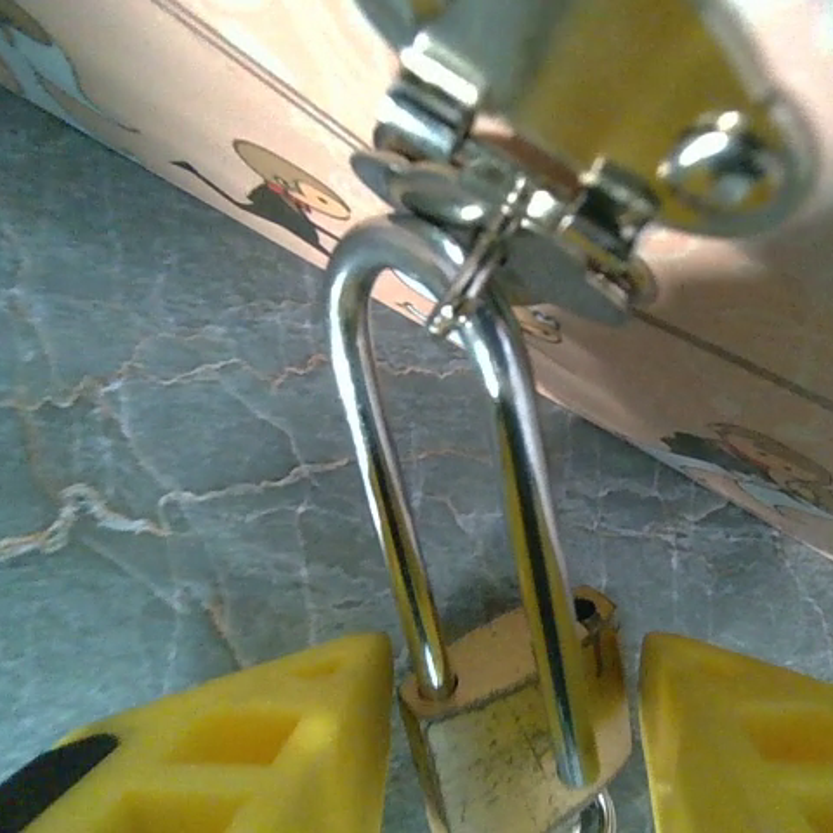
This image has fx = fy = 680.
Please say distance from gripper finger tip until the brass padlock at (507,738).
About 1.4 cm from the brass padlock at (507,738).

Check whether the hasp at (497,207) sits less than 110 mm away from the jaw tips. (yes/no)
yes

